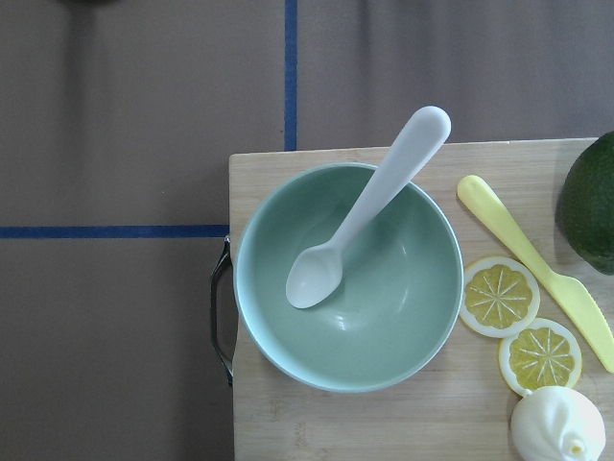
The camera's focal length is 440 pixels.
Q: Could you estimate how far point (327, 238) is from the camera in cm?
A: Looks like 31.3 cm.
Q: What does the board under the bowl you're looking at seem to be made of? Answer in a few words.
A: Wood or bamboo
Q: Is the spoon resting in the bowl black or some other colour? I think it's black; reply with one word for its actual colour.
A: White
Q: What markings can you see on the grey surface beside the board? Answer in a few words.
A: Straight blue lines
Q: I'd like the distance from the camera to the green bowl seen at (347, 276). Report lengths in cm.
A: Maybe 31.3 cm.
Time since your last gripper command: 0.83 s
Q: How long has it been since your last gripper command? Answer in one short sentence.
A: It has been 0.83 s since my last gripper command.
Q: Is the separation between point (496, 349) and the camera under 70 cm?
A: Yes
